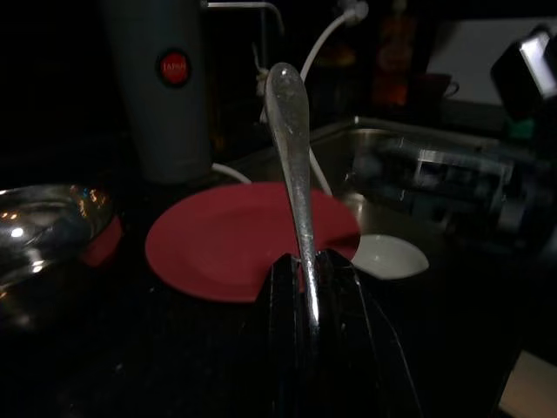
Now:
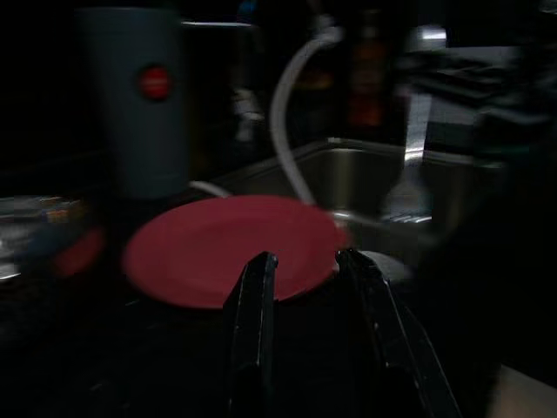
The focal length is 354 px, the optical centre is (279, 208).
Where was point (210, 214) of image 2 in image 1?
[227, 201]
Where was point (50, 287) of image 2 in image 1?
[76, 277]
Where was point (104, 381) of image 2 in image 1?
[126, 366]
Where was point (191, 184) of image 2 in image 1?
[211, 167]
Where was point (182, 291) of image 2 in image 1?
[198, 281]
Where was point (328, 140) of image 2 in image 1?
[351, 120]
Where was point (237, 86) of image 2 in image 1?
[260, 65]
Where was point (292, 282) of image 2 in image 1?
hidden
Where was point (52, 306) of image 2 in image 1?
[78, 293]
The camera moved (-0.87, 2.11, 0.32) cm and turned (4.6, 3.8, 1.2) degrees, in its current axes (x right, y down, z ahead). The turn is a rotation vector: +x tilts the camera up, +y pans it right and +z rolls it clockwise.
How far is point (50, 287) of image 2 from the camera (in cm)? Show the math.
Match in image 1: (76, 277)
Lens distortion: small
With the camera's turn undone = (76, 277) rotated by (-4.6, -3.8, -1.2) degrees = (41, 315)
Shift in y = 315 - 287 = 28 px
Pixels from centre = 315 - 208 = 107 px
Depth = (focal length · move down - pixels from centre · move ahead) / shift = (354 · 2.11 - 107 · 0.32) / 28 = (746.94 - 34.24) / 28 = 712.7 / 28 = 25.5 cm
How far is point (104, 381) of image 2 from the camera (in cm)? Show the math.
Match in image 1: (126, 366)
Lens distortion: small
With the camera's turn undone = (126, 366) rotated by (-4.6, -3.8, -1.2) degrees = (94, 411)
Shift in y = 411 - 381 = 30 px
Pixels from centre = 411 - 208 = 203 px
Depth = (focal length · move down - pixels from centre · move ahead) / shift = (354 · 2.11 - 203 · 0.32) / 30 = (746.94 - 64.96) / 30 = 681.98 / 30 = 22.7 cm
